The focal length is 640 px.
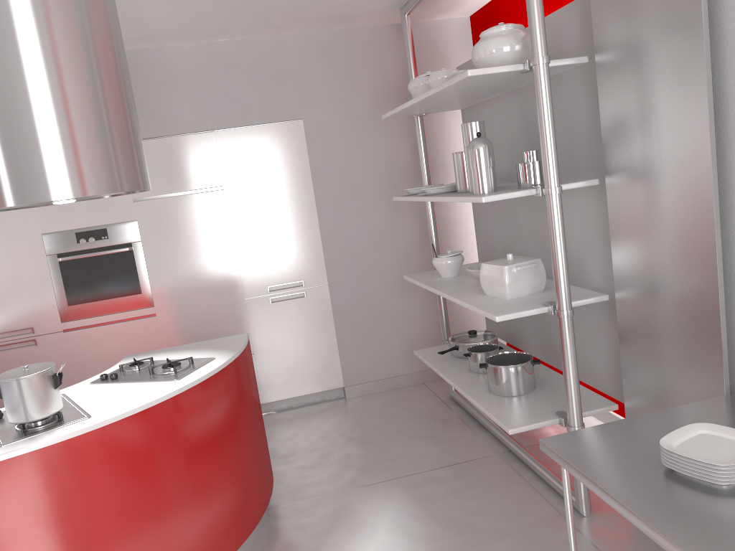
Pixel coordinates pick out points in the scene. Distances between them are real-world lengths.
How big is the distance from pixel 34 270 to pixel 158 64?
157 centimetres

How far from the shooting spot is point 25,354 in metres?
4.19

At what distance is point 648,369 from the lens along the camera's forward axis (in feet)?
8.42

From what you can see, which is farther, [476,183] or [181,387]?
[476,183]

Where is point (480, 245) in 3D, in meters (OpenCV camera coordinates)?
(0.76, -0.21, 4.29)

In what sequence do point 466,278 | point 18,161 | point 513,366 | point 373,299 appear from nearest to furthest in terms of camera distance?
point 18,161 < point 513,366 < point 466,278 < point 373,299

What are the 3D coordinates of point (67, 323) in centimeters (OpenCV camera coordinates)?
(-199, 32, 422)

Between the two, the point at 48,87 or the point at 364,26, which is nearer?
the point at 48,87

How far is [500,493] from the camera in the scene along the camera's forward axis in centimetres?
306

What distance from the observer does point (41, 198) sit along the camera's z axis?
213 cm

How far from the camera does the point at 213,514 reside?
8.53 ft

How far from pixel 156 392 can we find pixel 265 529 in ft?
3.33

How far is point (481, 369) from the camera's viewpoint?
11.6 feet

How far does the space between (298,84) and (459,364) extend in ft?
7.14

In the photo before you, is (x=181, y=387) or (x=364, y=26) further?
(x=364, y=26)

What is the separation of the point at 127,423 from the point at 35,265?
2.34 metres

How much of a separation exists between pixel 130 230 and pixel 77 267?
0.42 m

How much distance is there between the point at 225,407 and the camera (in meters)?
2.73

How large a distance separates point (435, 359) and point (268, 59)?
7.51ft

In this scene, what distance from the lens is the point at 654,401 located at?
8.40 ft

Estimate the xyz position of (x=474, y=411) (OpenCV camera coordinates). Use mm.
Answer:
(668, 846, 3961)

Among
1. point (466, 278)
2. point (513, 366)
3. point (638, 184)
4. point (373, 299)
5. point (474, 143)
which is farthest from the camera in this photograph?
point (373, 299)

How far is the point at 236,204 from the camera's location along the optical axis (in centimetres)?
437
